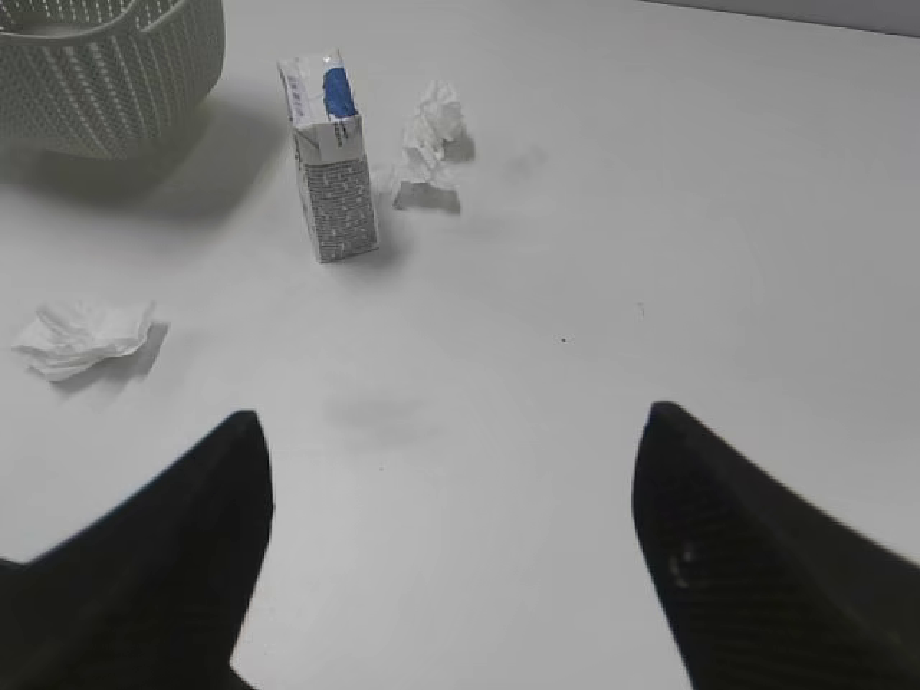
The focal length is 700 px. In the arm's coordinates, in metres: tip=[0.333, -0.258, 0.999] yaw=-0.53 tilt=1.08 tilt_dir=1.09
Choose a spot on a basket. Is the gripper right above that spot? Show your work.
Basket: at (101, 89)
Spot straight below the gripper: below the image
Offset right in the image ~ -0.198 m
Offset up in the image ~ 0.285 m
Image right, in the arm's axes = (cos(yaw), sin(yaw)) = (cos(-0.53), sin(-0.53)) = (0.863, -0.506)
Image up, in the arm's axes = (-sin(yaw), cos(yaw)) = (0.506, 0.863)
Move = offset right * image right + offset up * image up = -0.198 * (0.863, -0.506) + 0.285 * (0.506, 0.863) = (-0.027, 0.346) m
Target = tip + move = (0.333, -0.258) + (-0.027, 0.346) = (0.306, 0.088) m
Distance to move = sqrt((-0.027)**2 + 0.346**2) = 0.347 m
Lined up (within 0.02 m)? 0.347 >= 0.02, so no
